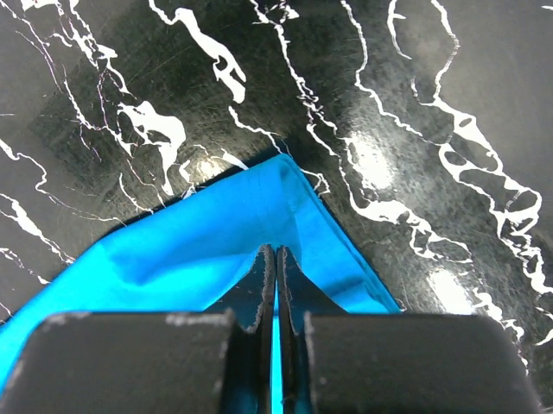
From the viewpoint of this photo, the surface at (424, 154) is 185 mm away.
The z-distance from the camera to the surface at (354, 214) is 206 mm.
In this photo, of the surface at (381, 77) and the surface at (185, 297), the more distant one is the surface at (185, 297).
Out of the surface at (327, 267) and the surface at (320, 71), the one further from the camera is the surface at (327, 267).
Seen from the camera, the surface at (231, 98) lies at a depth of 181 mm.
